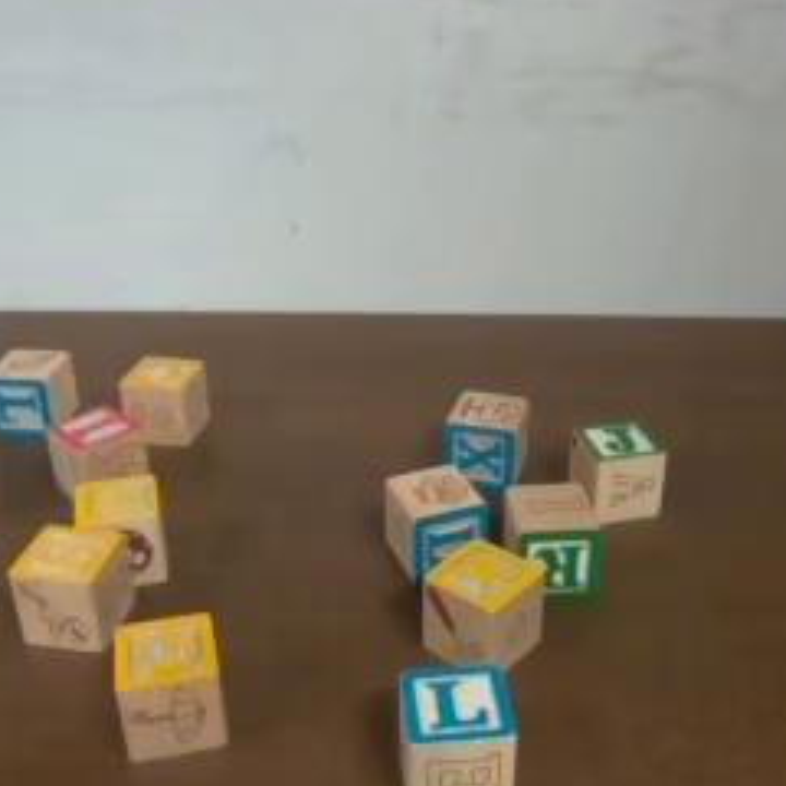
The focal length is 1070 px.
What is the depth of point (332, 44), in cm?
56.2
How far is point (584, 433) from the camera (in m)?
0.46
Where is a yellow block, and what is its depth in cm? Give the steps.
Pixel: (165, 643)
Edges: (115, 658), (212, 644)
Apparent size = √((212 - 115)² + (658 - 644)²) = 98 px
True size ≈ 3.0 cm
Depth = focal length · true size / apparent size = 1070 · 3.0 / 98 = 32.8 cm
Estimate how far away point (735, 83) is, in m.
0.56
